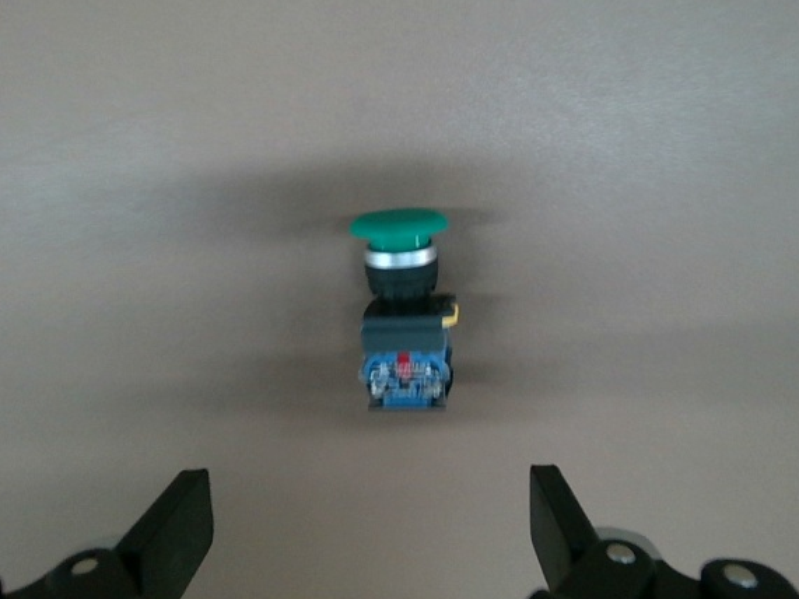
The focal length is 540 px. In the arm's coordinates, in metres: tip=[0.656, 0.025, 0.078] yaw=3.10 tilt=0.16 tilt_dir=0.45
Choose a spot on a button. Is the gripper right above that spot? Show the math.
Button: pixel (403, 312)
Going straight down, the gripper lands at: (395, 408)
Error right in the picture: about 0.003 m
Error up in the picture: about 0.038 m
Picture right, in the arm's axes = (cos(yaw), sin(yaw)) = (cos(3.10), sin(3.10)) = (-0.999, 0.042)
Picture up, in the arm's axes = (-sin(yaw), cos(yaw)) = (-0.042, -0.999)
Move = error right * picture right + error up * picture up = 0.003 * (-0.999, 0.042) + 0.038 * (-0.042, -0.999) = (-0.005, -0.038) m
Goal = tip + move = (0.656, 0.025) + (-0.005, -0.038) = (0.651, -0.013) m
Distance to move = sqrt((-0.005)^2 + (-0.038)^2) = 0.038 m
Lined up (within 0.02 m)? 0.038 >= 0.02, so no
